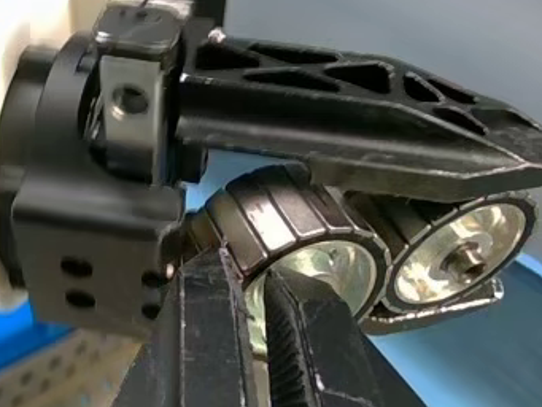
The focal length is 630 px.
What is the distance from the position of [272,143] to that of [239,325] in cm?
4.3

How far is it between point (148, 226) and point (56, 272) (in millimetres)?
23

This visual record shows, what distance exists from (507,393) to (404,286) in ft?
1.01

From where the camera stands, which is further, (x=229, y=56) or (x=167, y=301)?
(x=229, y=56)

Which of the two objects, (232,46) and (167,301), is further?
(232,46)

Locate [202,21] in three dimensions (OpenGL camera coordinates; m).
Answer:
(-0.013, 0.034, -0.118)

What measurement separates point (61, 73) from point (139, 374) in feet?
0.22

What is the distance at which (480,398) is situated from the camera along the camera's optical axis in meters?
0.39

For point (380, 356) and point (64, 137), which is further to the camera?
point (64, 137)

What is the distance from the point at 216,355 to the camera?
6.9cm

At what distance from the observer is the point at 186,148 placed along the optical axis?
0.394ft

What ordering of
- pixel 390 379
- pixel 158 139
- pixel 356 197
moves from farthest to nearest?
1. pixel 356 197
2. pixel 158 139
3. pixel 390 379

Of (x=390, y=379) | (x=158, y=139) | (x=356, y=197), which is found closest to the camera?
(x=390, y=379)

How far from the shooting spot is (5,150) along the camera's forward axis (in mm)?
111

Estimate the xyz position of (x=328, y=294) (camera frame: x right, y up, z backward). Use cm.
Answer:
(0.7, -1.2, -8.6)

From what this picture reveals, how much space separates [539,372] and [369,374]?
0.42m

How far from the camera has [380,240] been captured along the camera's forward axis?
0.405ft

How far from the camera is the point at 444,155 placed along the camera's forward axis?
0.369 ft

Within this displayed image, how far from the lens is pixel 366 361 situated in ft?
0.24

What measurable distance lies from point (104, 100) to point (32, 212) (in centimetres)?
2.4

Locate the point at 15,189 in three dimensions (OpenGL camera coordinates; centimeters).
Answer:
(-4.7, 0.3, -11.0)

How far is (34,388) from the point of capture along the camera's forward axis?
0.24 m

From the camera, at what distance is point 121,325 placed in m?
0.13
